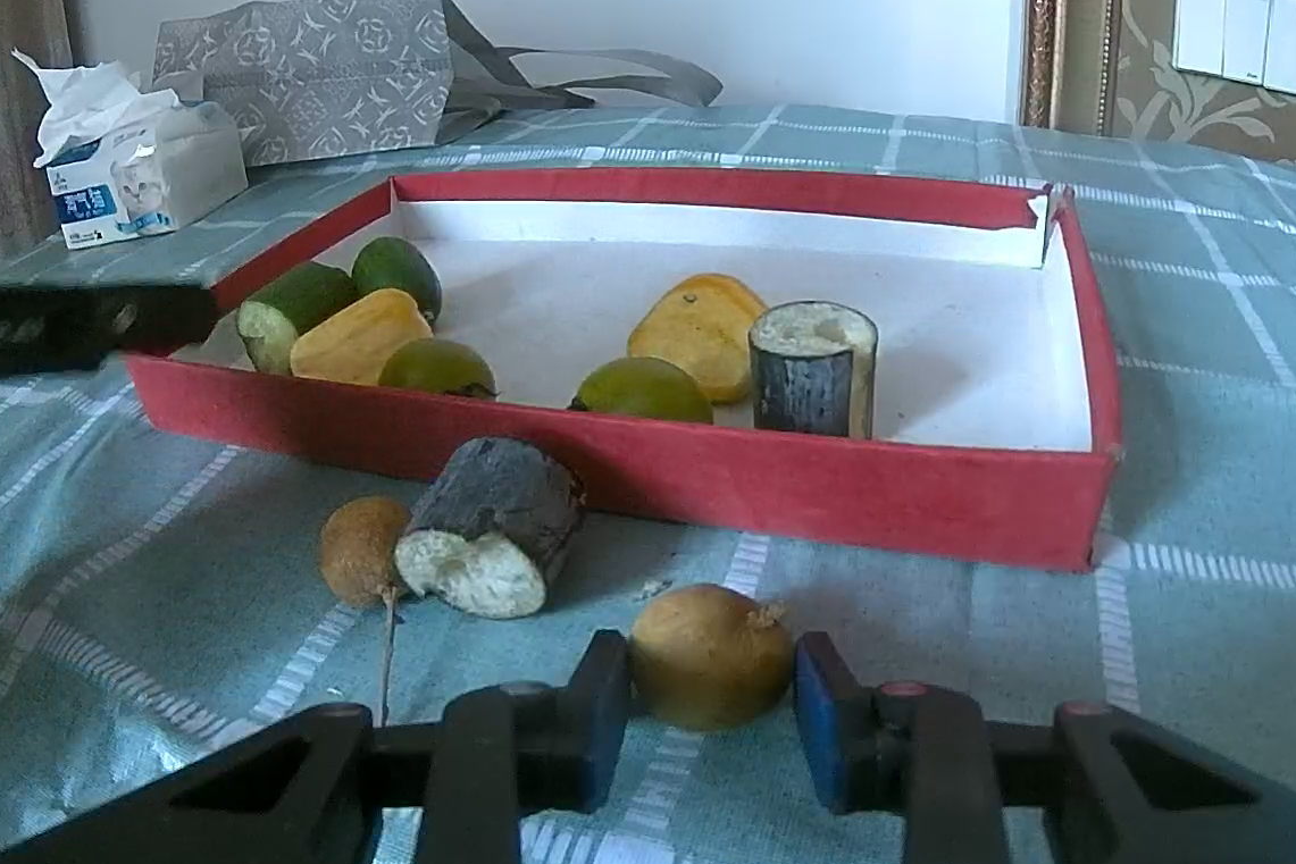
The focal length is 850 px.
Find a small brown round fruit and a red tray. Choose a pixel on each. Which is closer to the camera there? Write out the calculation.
Small brown round fruit: pixel (708, 656), depth ~ 13.7 cm
Red tray: pixel (1022, 508), depth ~ 18.3 cm
Depths: 13.7 < 18.3
Answer: small brown round fruit
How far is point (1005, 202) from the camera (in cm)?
32.6
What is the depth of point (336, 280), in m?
0.298
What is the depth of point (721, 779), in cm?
14.6
